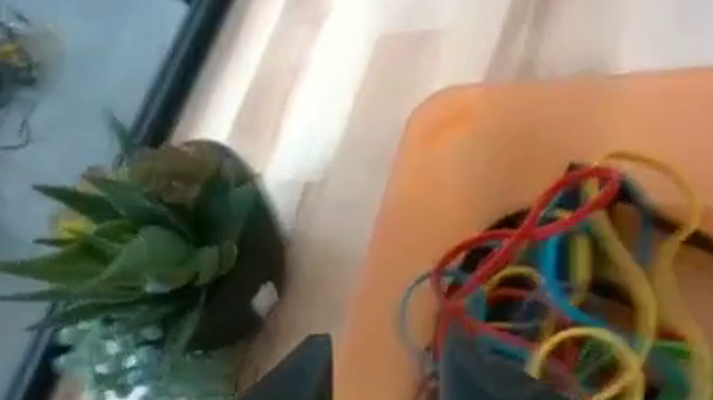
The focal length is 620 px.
* **lens-to-spot at pixel (319, 141) distance:** 344mm.
* **closer: the spot at pixel (528, 395) or the spot at pixel (300, 76):** The spot at pixel (528, 395).
* **range to the spot at pixel (188, 69):** 428mm.
* **sensor-to-spot at pixel (435, 36) distance:** 340mm.
* **the spot at pixel (67, 95)/the spot at pixel (622, 294) farther from lens:** The spot at pixel (67, 95).
* **Euclidean the spot at pixel (435, 36)–the spot at pixel (528, 395):** 285mm.
